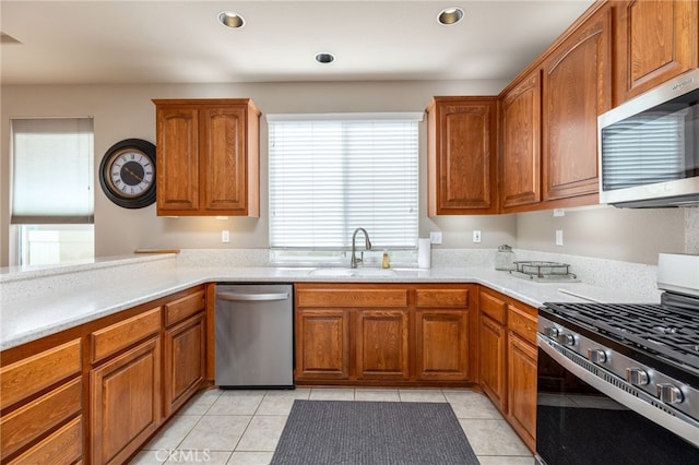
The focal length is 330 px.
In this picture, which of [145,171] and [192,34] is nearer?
[192,34]

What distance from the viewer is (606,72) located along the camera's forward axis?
5.19 feet

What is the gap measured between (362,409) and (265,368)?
0.78 meters

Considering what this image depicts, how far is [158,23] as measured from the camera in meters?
2.29

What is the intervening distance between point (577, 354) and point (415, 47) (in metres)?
2.36

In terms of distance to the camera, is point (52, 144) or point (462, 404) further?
point (52, 144)

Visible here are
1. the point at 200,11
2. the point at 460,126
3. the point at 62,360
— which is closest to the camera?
the point at 62,360

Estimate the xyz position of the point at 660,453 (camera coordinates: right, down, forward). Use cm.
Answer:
(90, 64, 94)

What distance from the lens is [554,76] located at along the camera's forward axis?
2.00 m

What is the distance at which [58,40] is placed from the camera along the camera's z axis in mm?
2508

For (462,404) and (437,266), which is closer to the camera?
(462,404)

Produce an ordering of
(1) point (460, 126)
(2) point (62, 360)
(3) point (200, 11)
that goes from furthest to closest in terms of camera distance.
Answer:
(1) point (460, 126) → (3) point (200, 11) → (2) point (62, 360)

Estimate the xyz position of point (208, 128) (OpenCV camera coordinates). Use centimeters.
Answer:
(-122, -90, 282)

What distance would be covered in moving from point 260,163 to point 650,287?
3006mm

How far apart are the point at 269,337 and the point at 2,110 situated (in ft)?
11.6

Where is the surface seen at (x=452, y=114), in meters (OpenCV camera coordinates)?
(0.89, -1.02, 2.80)

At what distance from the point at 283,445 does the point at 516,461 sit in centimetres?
129

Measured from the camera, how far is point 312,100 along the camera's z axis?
3.18 meters

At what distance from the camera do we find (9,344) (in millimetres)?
1097

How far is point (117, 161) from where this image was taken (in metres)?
3.20

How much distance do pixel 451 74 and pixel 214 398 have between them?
339 cm

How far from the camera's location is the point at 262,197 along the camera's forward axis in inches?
126

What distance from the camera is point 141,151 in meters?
3.21
